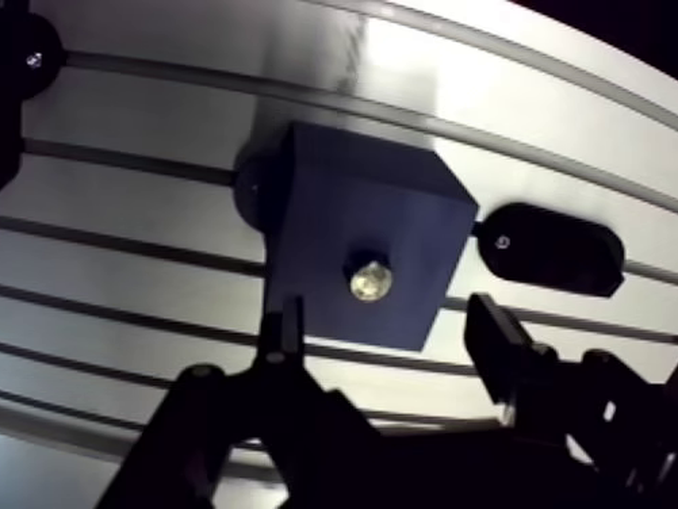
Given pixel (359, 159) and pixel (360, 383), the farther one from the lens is pixel (360, 383).
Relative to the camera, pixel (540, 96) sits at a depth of 25.0 cm.
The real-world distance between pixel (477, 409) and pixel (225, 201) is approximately 23.2 cm.
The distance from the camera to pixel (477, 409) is 35.8 cm.
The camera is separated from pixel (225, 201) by 26.5 cm.
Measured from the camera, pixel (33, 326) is 29.2 cm away.
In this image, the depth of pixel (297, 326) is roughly 14.9 cm.
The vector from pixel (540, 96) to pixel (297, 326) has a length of 18.7 cm.
